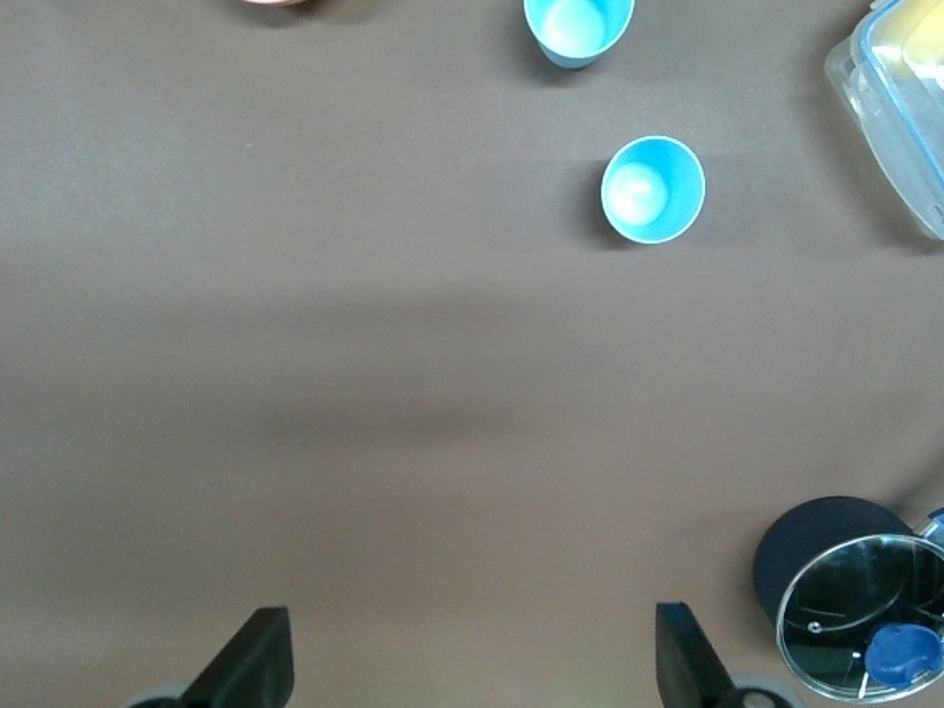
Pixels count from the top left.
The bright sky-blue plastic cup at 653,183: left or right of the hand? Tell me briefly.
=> Right, as far as I can tell.
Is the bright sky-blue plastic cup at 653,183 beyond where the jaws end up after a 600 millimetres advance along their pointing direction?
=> No.
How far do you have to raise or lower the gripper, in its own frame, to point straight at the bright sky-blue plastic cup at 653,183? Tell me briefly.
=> The bright sky-blue plastic cup at 653,183 is 189 millimetres up.
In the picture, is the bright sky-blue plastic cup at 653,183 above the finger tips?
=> Yes.
